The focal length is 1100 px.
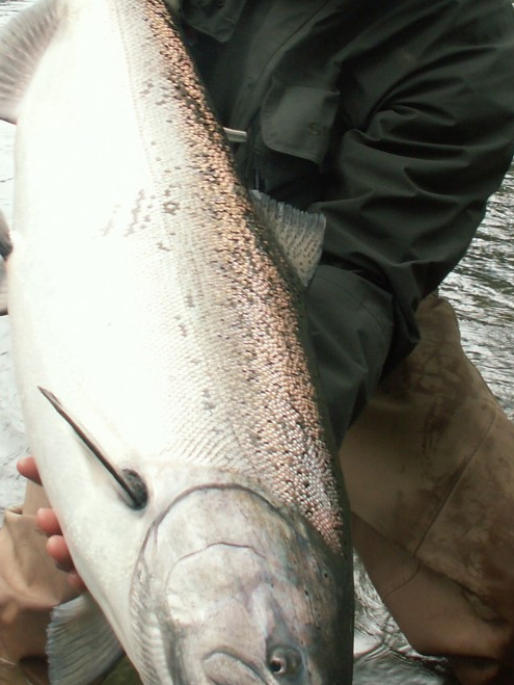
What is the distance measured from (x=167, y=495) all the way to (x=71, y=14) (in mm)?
1171

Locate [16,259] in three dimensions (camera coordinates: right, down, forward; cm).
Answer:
(-45, -16, 206)

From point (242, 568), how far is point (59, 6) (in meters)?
1.35

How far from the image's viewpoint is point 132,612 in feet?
5.19

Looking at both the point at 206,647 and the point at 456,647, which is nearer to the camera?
the point at 206,647

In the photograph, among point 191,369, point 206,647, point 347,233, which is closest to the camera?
point 206,647

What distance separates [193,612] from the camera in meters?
1.50

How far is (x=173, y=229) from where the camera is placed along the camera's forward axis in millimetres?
1947

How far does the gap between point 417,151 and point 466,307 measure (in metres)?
2.34

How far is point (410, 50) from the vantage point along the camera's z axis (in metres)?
2.51

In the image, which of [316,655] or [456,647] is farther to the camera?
[456,647]

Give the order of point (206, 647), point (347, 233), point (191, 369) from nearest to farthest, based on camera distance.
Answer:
point (206, 647), point (191, 369), point (347, 233)

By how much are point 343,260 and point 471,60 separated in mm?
614

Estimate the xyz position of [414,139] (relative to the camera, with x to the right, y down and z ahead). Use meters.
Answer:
(0.36, -0.46, 2.46)

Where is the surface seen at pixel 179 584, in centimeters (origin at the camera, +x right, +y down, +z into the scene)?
(-10, 32, 152)

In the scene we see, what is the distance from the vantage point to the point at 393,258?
2.34 meters

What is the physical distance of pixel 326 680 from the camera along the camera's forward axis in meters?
1.53

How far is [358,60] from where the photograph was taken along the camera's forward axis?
2.54 meters

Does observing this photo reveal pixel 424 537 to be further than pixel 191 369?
Yes

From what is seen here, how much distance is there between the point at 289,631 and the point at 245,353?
0.47 m

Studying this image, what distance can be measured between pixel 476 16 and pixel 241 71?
0.58 m

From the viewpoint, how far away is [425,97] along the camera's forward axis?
2465 millimetres

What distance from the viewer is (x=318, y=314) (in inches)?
85.1
